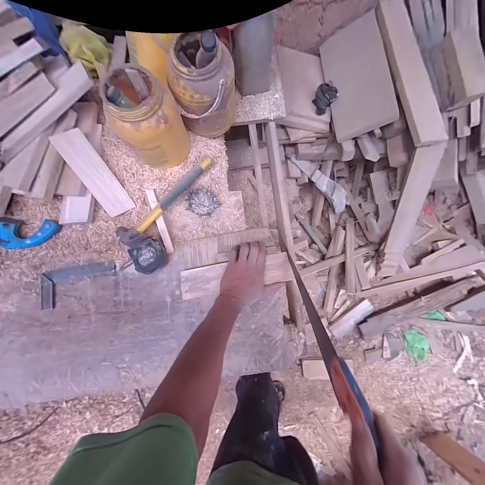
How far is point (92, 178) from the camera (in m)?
0.552
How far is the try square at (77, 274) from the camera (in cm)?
56.0
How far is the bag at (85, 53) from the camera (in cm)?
59.3
